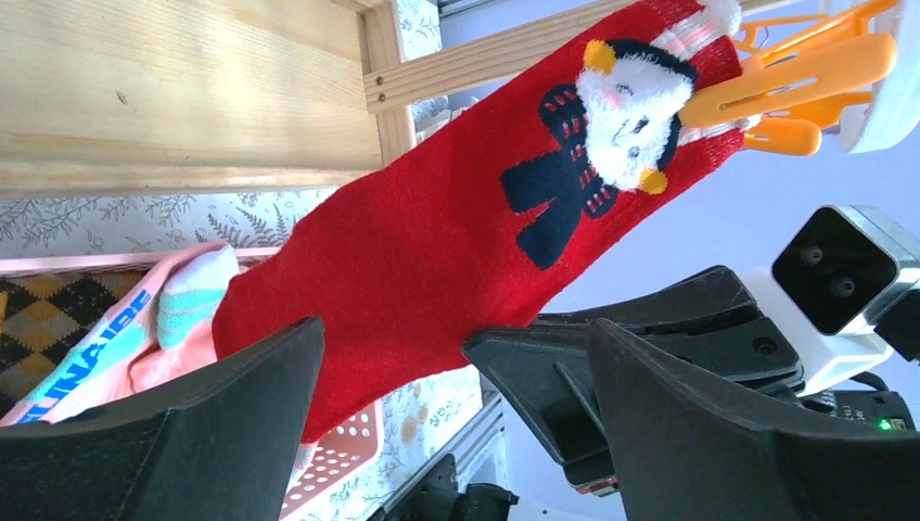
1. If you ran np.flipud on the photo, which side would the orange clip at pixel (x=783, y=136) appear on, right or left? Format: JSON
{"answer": "right"}
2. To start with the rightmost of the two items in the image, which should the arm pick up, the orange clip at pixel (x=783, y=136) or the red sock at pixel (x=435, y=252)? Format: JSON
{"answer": "the orange clip"}
